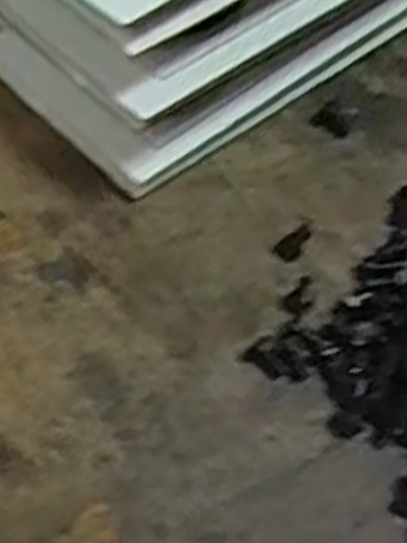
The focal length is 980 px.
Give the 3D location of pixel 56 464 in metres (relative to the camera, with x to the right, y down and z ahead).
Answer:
(-0.065, 0.086, 0.428)

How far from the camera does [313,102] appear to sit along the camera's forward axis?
0.56m

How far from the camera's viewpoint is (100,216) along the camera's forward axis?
0.51 meters

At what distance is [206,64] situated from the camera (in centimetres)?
47.9

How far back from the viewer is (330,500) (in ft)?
1.40

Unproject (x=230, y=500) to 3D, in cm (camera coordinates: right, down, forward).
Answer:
(1.2, 10.0, 42.3)

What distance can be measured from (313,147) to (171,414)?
181 mm

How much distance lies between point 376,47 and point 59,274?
231 mm

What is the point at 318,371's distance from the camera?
18.10 inches

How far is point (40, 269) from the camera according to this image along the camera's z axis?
1.611ft

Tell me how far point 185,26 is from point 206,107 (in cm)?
8.1

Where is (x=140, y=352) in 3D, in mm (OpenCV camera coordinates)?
(-30, 39, 467)

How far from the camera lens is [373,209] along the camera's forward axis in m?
0.52

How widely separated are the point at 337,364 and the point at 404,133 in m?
0.16

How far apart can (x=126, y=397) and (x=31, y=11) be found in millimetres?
212

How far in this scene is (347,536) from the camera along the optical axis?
0.42 meters

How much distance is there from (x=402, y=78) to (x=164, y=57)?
172 millimetres

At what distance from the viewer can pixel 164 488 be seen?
425 mm
